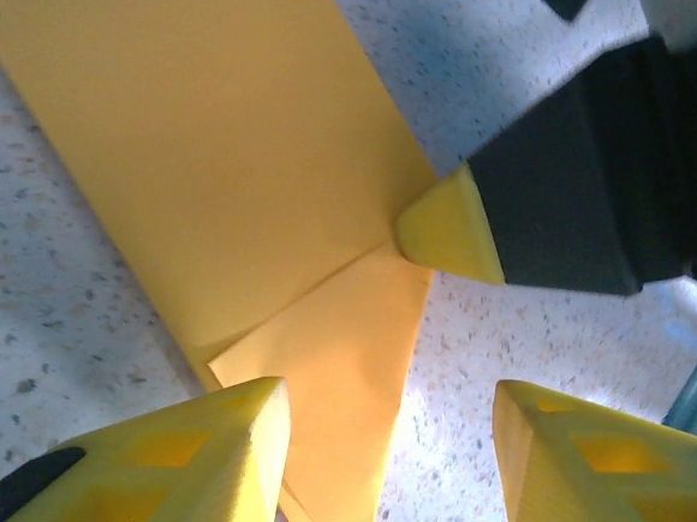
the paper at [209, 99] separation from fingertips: 107 mm
